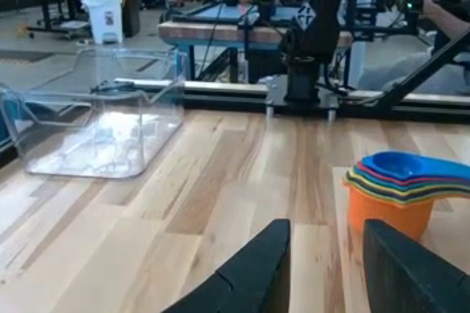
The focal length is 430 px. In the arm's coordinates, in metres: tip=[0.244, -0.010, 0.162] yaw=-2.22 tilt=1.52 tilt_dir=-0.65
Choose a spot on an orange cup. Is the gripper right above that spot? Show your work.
Orange cup: pixel (404, 212)
Spot straight below the gripper: below the picture
Gap right in the picture ≈ 0.090 m
Gap up in the picture ≈ 0.240 m
Picture right, in the arm's axes = (cos(yaw), sin(yaw)) = (cos(-2.22), sin(-2.22)) = (-0.605, -0.797)
Picture up, in the arm's axes = (-sin(yaw), cos(yaw)) = (0.797, -0.605)
Move = gap right × picture right + gap up × picture up = 0.090 × (-0.605, -0.797) + 0.240 × (0.797, -0.605) = (0.137, -0.217) m
Target = tip + move = (0.244, -0.010) + (0.137, -0.217) = (0.381, -0.227) m
Length of the move = √(0.137² + (-0.217)²) = 0.257 m
Lined up (within 0.02 m)? 0.257 ≥ 0.02, so no
